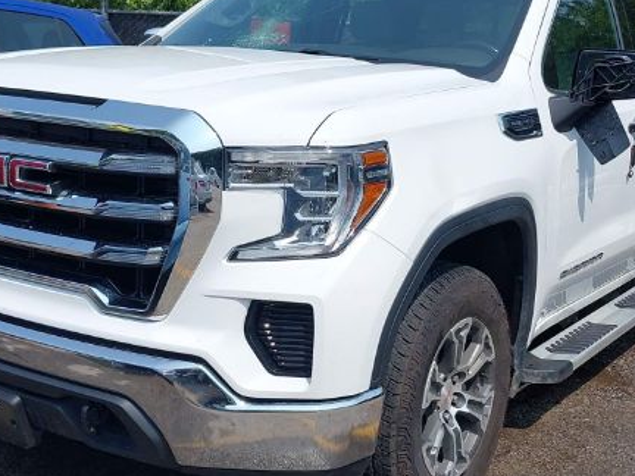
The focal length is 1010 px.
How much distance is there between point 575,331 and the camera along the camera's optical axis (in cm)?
438

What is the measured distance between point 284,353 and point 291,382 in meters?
0.08

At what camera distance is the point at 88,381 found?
9.34ft

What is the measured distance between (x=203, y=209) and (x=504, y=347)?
138 cm

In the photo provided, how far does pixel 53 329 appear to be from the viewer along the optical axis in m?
2.92

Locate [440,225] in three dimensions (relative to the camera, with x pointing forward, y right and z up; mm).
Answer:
(3061, 374, 39)

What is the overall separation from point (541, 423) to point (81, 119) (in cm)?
267

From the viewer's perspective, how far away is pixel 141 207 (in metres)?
2.80

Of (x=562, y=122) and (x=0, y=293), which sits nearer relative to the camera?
(x=0, y=293)

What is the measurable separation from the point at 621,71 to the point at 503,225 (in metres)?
0.75

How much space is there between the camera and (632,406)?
484cm

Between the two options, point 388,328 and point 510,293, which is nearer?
point 388,328

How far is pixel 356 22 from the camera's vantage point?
4.19 meters

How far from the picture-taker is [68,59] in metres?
3.50

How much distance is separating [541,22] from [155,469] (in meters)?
2.30

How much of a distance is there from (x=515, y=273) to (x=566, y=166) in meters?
0.48

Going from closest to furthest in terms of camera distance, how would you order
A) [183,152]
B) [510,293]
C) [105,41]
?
[183,152], [510,293], [105,41]

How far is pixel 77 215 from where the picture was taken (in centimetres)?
293

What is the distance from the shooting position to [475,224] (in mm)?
3239

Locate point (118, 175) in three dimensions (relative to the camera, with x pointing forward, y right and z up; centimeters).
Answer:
(284, -56, 18)

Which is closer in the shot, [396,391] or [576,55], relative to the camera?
[396,391]

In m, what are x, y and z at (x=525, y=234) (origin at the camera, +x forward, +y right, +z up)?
(3.62, 0.75, 0.01)

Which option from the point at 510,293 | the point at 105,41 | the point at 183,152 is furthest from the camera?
the point at 105,41
